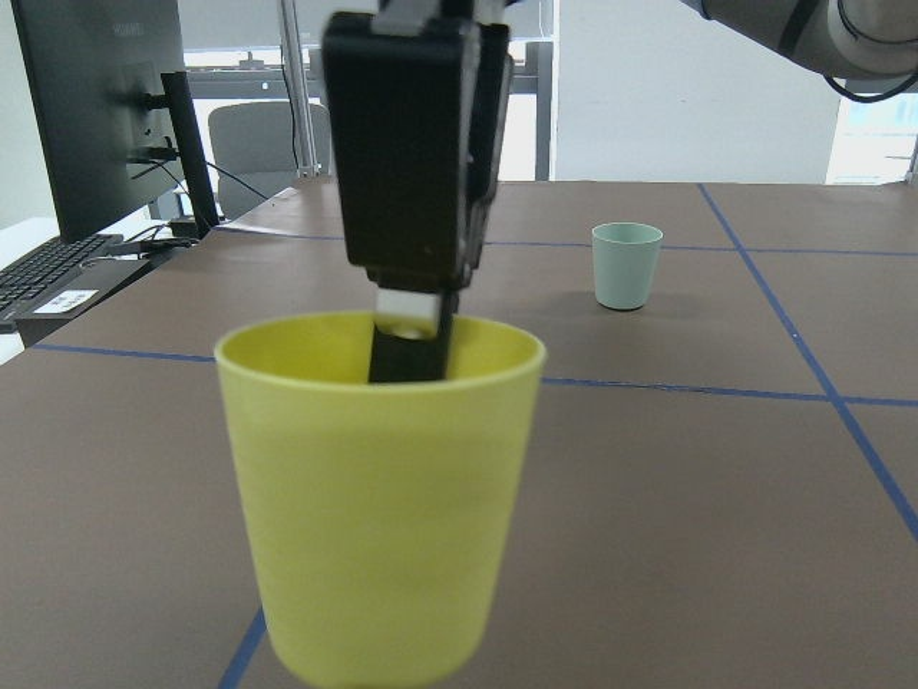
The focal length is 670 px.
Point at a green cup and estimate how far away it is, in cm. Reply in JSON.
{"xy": [626, 247], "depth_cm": 71.9}
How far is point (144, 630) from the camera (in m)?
0.378
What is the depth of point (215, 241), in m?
1.012
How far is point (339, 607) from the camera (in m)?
0.170
